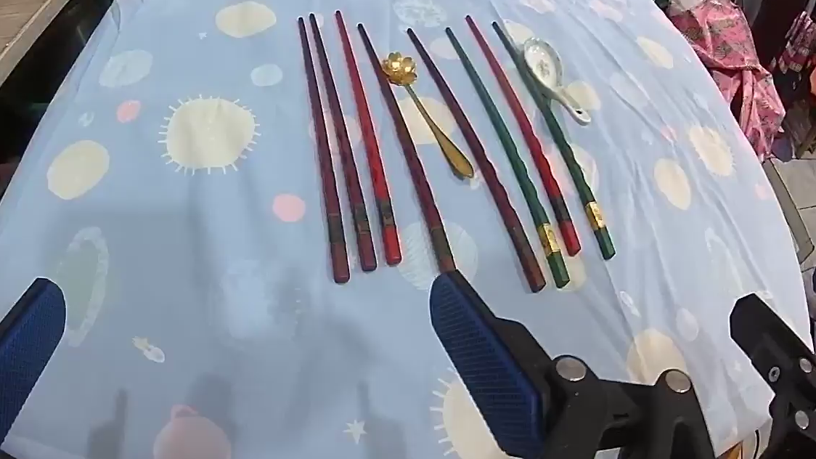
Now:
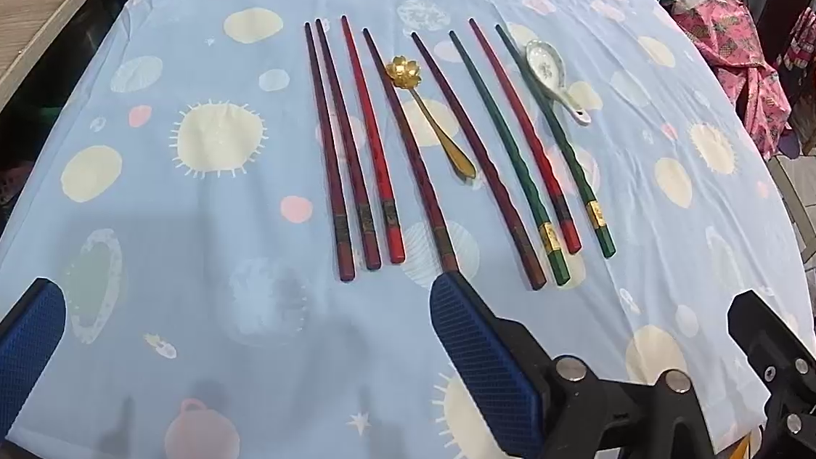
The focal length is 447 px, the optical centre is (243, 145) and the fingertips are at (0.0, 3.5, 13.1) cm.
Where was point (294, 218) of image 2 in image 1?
[287, 217]
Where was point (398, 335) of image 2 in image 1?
[395, 338]
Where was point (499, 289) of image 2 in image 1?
[498, 291]
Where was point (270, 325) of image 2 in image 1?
[263, 329]
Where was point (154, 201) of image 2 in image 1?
[143, 199]
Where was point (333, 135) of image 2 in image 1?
[327, 132]
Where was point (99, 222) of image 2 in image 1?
[86, 220]
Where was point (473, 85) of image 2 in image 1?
[470, 83]
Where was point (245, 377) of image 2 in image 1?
[238, 381]
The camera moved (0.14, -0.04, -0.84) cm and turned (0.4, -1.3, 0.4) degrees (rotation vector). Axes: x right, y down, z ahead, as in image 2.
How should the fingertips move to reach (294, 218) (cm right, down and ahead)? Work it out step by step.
In image 1: (287, 217)
Lens distortion: small
Without the rotation = (287, 217) rotated by (-0.4, 1.3, -0.4) degrees = (298, 220)
Shift in x = 298 - 294 = 4 px, too small to triangulate
Estimated depth ≈ 25.3 cm
Right of the camera = (x - centre x) · depth / focal length = (294 - 243) · 25.3 / 447 = 2.9 cm
Down from the camera = (y - centre y) · depth / focal length = (218 - 145) · 25.3 / 447 = 4.1 cm
From the fingertips = (right, down, depth) - fingertips = (2.9, 4.1, 25.3) - (0.0, 3.5, 13.1) = (2.9, 0.6, 12.2) cm
Between the fingers? no
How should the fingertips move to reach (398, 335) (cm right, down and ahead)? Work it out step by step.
In image 1: (395, 338)
Lens distortion: large, but it mostly cancels out here
Without the rotation = (395, 338) rotated by (-0.4, 1.3, -0.4) degrees = (408, 342)
Shift in x = 408 - 398 = 10 px
Pixels from centre = 408 - 243 = 165 px
Depth = (focal length · move right - pixels from centre · move ahead) / shift = (447 · 0.14 - 165 · (-0.84)) / 10 = (62.58 - (-138.6)) / 10 = 201.18 / 10 = 20.1 cm
Right of the camera ≈ 7.8 cm
Down from the camera ≈ 9.6 cm
From the fingertips = (right, down, depth) - fingertips = (7.8, 9.6, 20.1) - (0.0, 3.5, 13.1) = (7.8, 6.1, 7.0) cm
Between the fingers? no
